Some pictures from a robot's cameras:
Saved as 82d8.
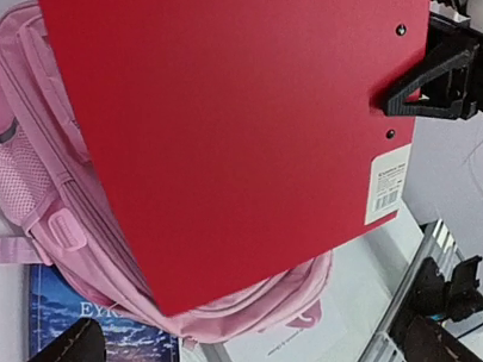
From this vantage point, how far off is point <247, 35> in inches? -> 8.2 in
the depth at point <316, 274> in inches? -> 17.3 in
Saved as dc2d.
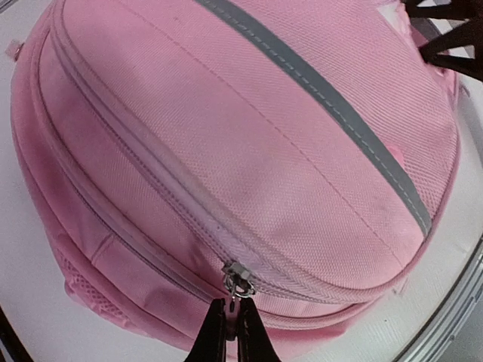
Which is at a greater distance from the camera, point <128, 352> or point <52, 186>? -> point <128, 352>
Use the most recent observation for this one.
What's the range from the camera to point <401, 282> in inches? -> 10.4 in
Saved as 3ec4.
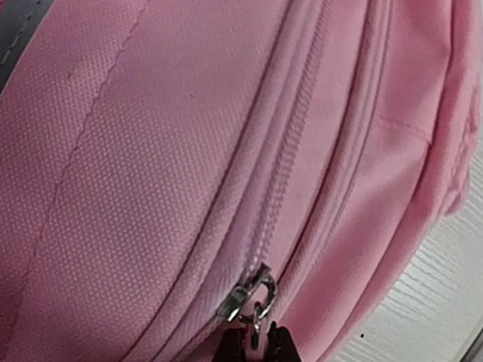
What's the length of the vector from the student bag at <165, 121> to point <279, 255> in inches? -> 1.8 in
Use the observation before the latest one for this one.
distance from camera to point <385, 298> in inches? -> 10.1 in
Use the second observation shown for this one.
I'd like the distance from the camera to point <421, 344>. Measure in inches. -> 10.1 in
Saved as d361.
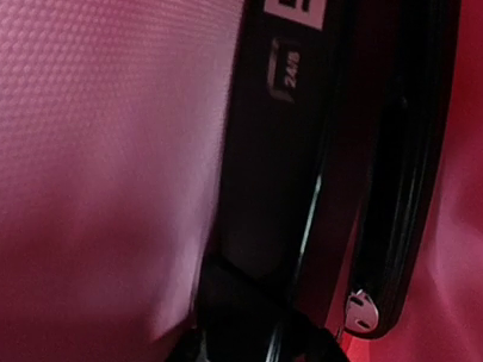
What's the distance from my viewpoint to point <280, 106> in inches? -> 3.1 in
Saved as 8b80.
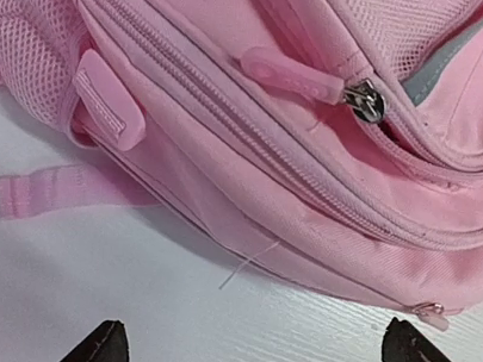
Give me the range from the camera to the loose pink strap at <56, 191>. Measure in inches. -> 8.9 in
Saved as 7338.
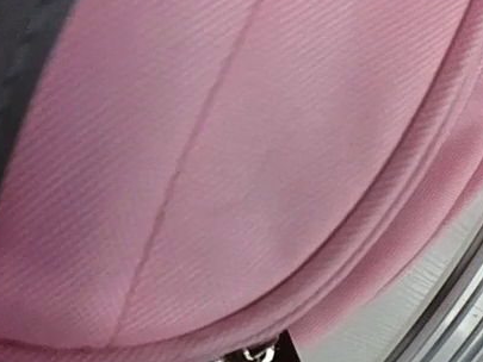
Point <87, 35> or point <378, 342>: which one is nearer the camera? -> point <87, 35>
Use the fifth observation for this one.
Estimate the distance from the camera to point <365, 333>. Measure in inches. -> 9.5 in
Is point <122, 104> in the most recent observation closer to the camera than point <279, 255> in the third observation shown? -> yes
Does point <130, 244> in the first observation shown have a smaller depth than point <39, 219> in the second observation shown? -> no
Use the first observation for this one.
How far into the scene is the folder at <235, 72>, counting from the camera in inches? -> 8.7 in
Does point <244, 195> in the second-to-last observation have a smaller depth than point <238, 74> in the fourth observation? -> no
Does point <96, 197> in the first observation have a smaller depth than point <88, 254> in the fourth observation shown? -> no
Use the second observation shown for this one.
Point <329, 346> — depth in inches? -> 9.4 in
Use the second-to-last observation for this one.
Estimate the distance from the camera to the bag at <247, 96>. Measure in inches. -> 4.8 in
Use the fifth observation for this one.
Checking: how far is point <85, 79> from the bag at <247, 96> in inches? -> 2.4 in
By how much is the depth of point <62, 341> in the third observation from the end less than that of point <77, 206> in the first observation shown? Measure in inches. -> 9.7 in
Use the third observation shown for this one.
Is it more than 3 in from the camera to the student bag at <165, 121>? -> yes
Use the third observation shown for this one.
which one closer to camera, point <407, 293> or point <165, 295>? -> point <165, 295>
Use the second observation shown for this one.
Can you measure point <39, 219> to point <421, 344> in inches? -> 20.3 in
